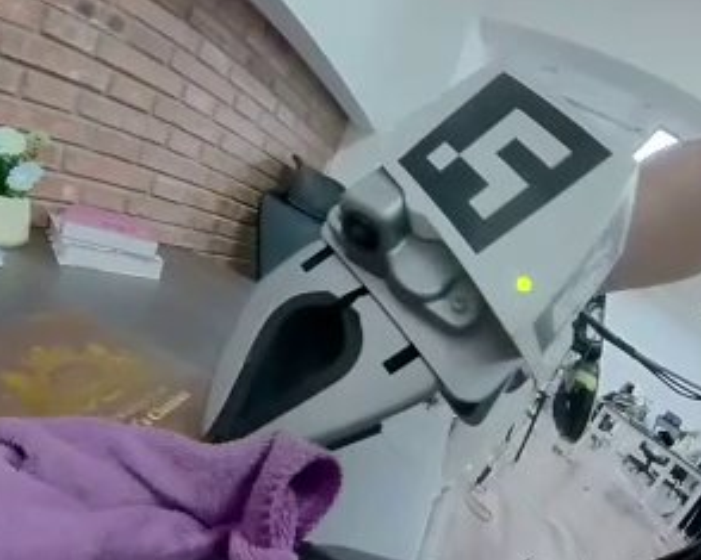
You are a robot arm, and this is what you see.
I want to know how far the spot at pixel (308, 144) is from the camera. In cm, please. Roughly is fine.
136 cm
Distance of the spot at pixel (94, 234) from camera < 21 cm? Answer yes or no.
no
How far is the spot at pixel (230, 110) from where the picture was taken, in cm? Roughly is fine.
95 cm
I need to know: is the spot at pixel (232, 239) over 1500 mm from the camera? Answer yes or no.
no
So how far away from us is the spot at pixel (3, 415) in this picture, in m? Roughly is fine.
0.10 m
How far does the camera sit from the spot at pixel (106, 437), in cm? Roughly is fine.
9 cm
